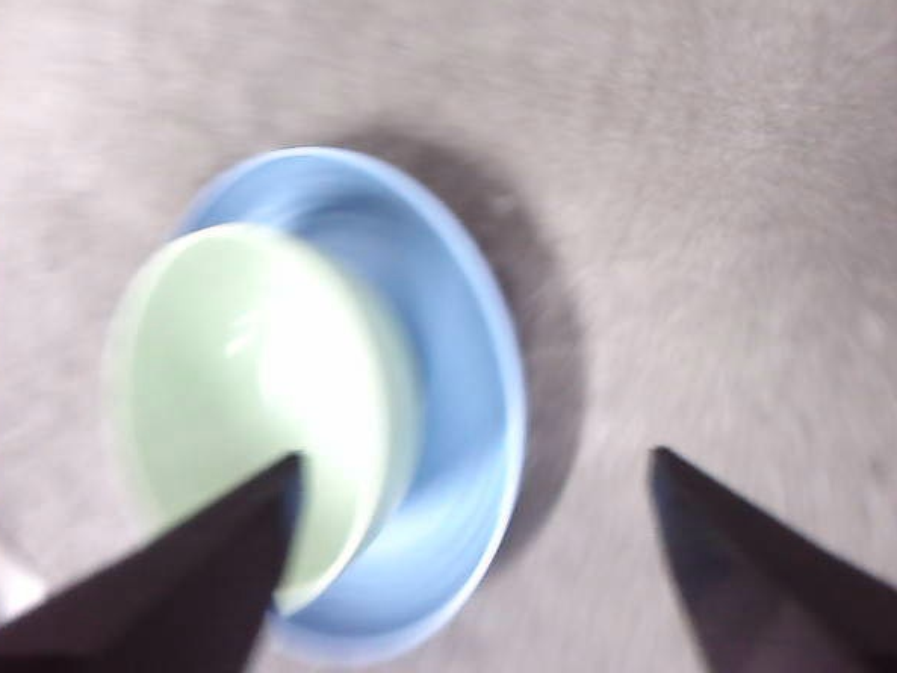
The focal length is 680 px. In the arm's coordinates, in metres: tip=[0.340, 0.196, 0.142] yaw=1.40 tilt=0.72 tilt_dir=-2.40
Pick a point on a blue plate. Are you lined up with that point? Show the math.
Blue plate: pixel (359, 207)
Going straight down, the gripper lands at: (681, 416)
Offset right in the image ≈ -0.125 m
Offset up in the image ≈ 0.076 m
Image right, in the arm's axes = (cos(yaw), sin(yaw)) = (cos(1.40), sin(1.40)) = (0.170, 0.985)
Image up, in the arm's axes = (-sin(yaw), cos(yaw)) = (-0.985, 0.170)
Move = offset right × image right + offset up × image up = -0.125 × (0.170, 0.985) + 0.076 × (-0.985, 0.170) = (-0.096, -0.110) m
New position = tip + move = (0.340, 0.196) + (-0.096, -0.110) = (0.244, 0.086) m
Length of the move = √((-0.096)² + (-0.110)²) = 0.146 m
Lined up (within 0.02 m)? 0.146 ≥ 0.02, so no
